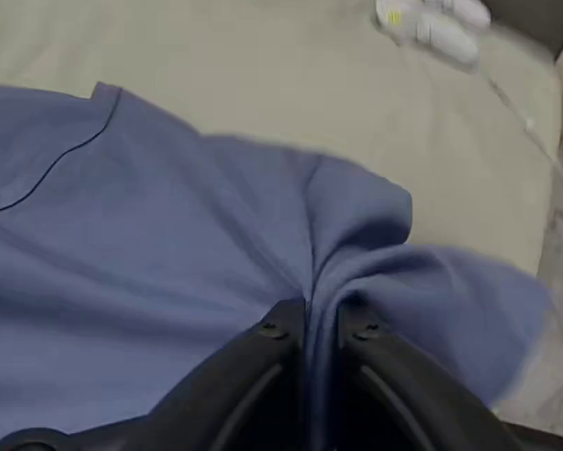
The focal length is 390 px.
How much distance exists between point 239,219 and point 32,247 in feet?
0.308

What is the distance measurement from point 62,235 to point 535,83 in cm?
47.0

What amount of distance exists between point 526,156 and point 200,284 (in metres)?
0.290

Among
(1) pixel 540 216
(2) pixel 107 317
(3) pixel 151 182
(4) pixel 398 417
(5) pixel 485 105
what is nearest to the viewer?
(4) pixel 398 417

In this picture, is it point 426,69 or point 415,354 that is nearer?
point 415,354

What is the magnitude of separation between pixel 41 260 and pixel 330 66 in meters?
0.262

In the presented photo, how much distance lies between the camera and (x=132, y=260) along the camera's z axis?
0.160 metres

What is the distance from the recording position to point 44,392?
133 mm

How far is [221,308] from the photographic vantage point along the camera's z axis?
15.2cm

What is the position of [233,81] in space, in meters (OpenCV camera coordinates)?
(-0.037, -0.105, 0.277)

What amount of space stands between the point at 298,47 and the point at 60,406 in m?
0.307

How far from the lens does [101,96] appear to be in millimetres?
203

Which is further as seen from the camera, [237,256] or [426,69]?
[426,69]

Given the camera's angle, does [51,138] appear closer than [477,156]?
Yes

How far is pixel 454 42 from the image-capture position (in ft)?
1.137

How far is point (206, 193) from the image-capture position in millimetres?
174

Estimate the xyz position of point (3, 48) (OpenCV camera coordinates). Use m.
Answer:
(-0.231, -0.125, 0.248)

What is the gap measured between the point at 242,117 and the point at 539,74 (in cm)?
37.8

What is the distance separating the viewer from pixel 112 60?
10.43 inches

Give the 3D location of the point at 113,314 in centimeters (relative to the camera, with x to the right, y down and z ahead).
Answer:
(-6.6, 3.7, 14.9)

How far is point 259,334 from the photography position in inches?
3.86

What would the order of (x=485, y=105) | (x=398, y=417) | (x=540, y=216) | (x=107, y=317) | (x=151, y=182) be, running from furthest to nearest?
(x=485, y=105) > (x=540, y=216) > (x=151, y=182) > (x=107, y=317) > (x=398, y=417)

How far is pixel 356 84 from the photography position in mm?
302
